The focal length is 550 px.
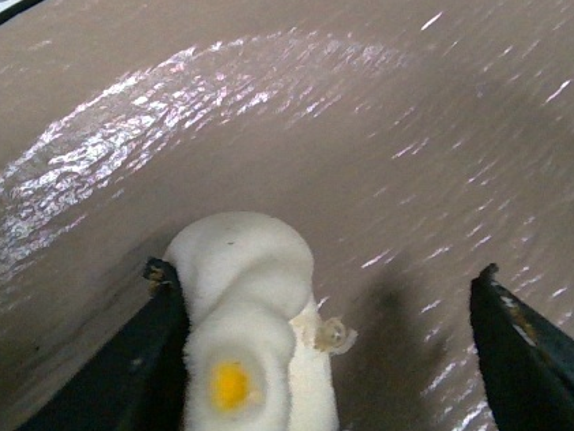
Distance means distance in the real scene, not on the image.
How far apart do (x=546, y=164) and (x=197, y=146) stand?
0.275ft

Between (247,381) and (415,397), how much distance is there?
0.155 feet

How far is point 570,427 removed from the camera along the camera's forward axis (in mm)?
72

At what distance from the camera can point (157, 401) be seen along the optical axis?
0.08 m

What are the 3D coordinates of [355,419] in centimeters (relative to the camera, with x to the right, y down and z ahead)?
(1.3, 3.9, 10.6)

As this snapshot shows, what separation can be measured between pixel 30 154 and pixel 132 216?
29mm

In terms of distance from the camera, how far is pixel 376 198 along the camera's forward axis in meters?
0.13

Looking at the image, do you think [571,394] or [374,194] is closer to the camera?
[571,394]

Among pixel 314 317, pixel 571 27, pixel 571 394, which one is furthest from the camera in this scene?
pixel 571 27

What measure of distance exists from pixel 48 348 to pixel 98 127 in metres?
0.05

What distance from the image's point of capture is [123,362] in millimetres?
74

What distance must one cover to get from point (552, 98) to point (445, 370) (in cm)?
6.8

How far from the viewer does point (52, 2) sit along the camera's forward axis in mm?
130

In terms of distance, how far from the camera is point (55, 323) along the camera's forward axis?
121 mm

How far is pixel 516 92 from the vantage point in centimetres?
13.0

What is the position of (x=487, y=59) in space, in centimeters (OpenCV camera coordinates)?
(5.0, -3.9, 13.3)

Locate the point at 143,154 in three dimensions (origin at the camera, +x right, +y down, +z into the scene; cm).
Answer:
(-3.6, -1.5, 13.6)

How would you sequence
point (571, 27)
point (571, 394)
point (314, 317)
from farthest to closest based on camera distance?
point (571, 27) > point (314, 317) > point (571, 394)

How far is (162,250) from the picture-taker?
0.418 ft

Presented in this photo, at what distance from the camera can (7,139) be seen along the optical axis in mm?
128

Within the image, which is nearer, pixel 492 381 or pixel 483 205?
pixel 492 381

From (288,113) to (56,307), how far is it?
72 millimetres

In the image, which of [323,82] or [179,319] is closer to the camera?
[179,319]
